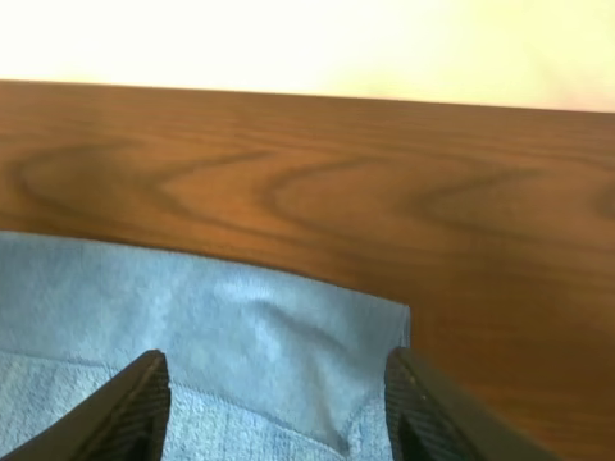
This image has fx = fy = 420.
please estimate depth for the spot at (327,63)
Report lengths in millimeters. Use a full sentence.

From the viewpoint of this photo, the spot at (327,63) is 334 mm away.

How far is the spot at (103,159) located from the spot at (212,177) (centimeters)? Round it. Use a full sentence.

The vector from the spot at (103,159) to the spot at (212,177) has a length of 9 cm.

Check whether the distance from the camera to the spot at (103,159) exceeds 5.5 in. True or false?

True

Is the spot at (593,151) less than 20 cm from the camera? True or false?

False

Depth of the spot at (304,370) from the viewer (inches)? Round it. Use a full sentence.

The spot at (304,370) has a depth from the camera of 10 in.

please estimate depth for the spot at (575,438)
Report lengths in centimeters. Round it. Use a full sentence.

The spot at (575,438) has a depth from the camera of 24 cm.

